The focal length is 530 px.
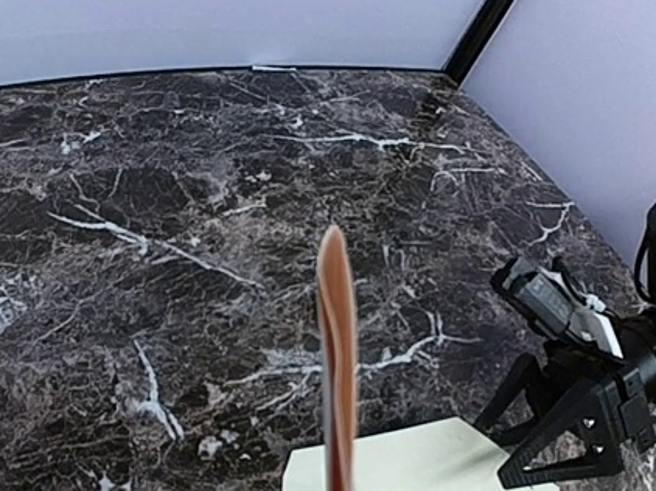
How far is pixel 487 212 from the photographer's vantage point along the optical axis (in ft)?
1.934

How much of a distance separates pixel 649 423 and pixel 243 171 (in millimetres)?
378

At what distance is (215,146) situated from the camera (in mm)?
478

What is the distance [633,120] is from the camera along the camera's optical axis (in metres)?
0.675

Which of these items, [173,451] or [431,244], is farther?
[431,244]

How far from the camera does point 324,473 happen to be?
30.9 cm

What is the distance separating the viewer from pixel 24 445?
0.816 ft

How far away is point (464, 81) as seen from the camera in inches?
34.98

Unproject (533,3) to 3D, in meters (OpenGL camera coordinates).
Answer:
(0.329, 0.387, -0.752)

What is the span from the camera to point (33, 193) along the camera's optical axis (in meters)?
0.363

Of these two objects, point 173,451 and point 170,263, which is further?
point 170,263

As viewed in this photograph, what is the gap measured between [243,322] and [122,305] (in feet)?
0.278

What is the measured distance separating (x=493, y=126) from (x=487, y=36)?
0.600 ft

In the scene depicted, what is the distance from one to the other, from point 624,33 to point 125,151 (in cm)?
68.2

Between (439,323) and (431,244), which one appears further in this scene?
(431,244)

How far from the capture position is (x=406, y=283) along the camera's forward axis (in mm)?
456

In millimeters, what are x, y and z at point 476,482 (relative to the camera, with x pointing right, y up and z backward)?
(107, -169, -347)
